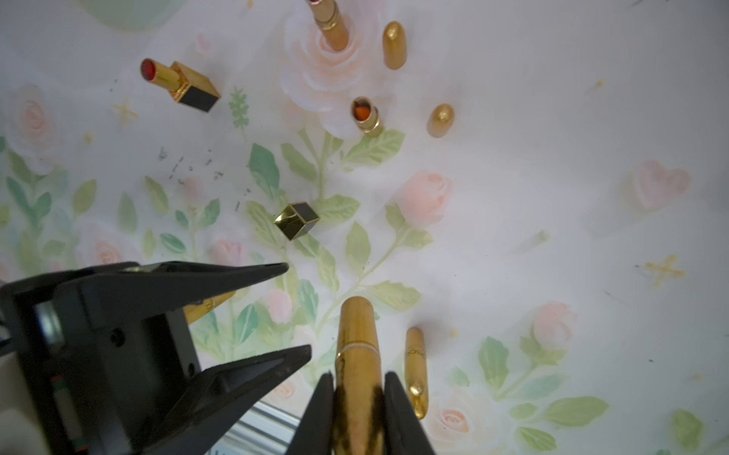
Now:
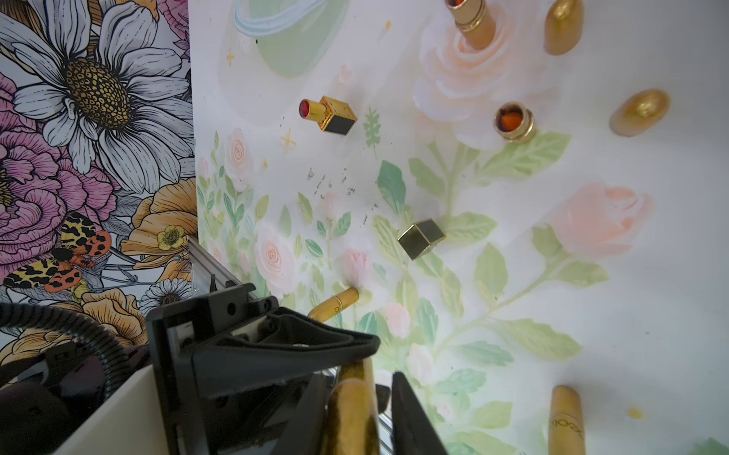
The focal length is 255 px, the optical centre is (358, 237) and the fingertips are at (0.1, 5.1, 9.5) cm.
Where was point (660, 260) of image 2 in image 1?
[458, 224]
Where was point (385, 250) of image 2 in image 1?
[261, 236]
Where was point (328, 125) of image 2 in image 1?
[184, 96]
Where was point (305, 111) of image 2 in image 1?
[150, 74]
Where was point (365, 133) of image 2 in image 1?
[231, 113]
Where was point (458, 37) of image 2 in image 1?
[319, 35]
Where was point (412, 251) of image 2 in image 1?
[290, 231]
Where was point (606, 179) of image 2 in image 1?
[428, 167]
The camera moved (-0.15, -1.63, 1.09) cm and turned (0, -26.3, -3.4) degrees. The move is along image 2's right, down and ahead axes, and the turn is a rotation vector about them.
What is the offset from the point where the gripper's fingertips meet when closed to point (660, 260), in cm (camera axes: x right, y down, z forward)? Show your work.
Same point in image 1: (458, 224)
Lens distortion: small, but non-square pixels can throw off triangulation
Estimated depth ≈ 15.9 cm
Right of the camera ≈ 18.9 cm
Down from the camera ≈ 1.3 cm
Offset = (right, down, depth) − fingertips = (18.9, 1.3, 15.9) − (0.1, 5.1, 9.5) = (18.8, -3.8, 6.4) cm
If I closed now, would that point be between the fingertips? no
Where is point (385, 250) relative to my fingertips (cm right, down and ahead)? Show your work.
Same point in image 1: (261, 236)
Lens distortion: small, but non-square pixels can throw off triangulation
Estimated depth ≈ 28.5 cm
Right of the camera ≈ 3.0 cm
Down from the camera ≈ 1.3 cm
Offset = (right, down, depth) − fingertips = (3.0, 1.3, 28.5) − (0.1, 5.1, 9.5) = (2.9, -3.8, 19.0) cm
If I closed now, would that point be between the fingertips? no
